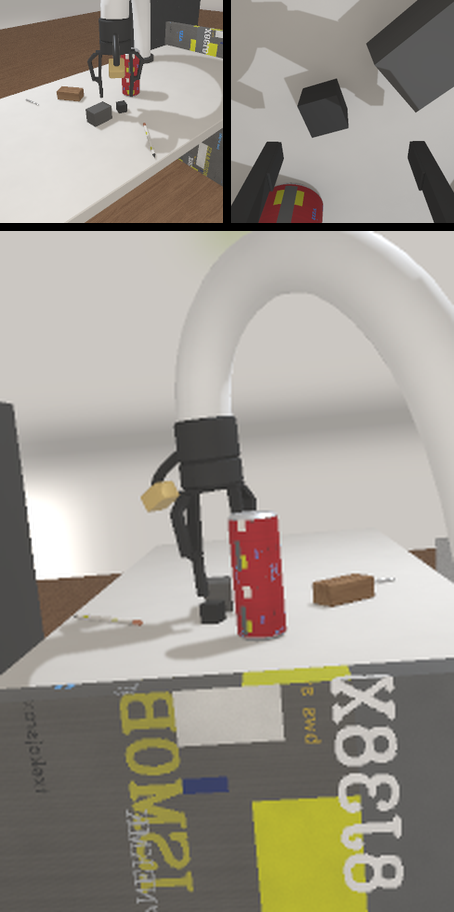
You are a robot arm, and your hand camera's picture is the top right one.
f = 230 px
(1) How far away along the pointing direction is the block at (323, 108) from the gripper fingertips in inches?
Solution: In the pointing direction, the distance still to close between the jaws and the block at (323, 108) is 0.5 inches.
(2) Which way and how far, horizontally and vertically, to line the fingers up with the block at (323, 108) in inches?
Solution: The in-plane displacement between the gripper axis and the block at (323, 108) amounts to 0.5 inches left and 0.7 inches up.
